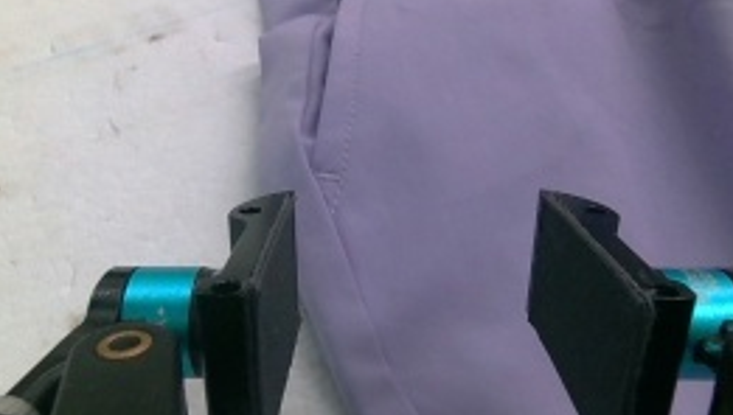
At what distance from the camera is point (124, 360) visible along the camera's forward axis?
6.6cm

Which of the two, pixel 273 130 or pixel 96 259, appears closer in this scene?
pixel 96 259

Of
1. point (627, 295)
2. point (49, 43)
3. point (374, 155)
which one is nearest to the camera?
point (627, 295)

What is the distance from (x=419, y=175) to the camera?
0.528 ft

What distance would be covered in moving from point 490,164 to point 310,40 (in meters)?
0.06

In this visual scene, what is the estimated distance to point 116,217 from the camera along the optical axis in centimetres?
14.6

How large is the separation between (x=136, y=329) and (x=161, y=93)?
11.8 centimetres

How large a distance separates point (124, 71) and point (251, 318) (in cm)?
13.1

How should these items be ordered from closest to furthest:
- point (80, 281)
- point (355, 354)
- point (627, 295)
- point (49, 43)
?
point (627, 295), point (355, 354), point (80, 281), point (49, 43)

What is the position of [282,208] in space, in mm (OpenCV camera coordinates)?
(-14, 0, 98)

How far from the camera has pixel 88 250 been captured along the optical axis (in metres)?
0.14

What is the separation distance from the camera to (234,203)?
15.2 centimetres

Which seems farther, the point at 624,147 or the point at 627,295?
the point at 624,147

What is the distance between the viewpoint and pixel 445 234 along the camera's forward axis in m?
0.15

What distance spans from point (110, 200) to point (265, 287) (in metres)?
0.09

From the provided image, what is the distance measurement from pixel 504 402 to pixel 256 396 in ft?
0.18

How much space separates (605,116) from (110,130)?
14.5 centimetres

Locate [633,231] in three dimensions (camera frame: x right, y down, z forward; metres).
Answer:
(0.073, 0.007, 0.167)

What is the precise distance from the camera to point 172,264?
0.458ft

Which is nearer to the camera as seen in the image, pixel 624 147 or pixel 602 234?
pixel 602 234

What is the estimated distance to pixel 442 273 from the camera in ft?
0.46

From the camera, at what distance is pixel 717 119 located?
19.4cm

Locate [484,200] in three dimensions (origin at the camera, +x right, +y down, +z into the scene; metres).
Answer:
(0.031, -0.002, 0.161)
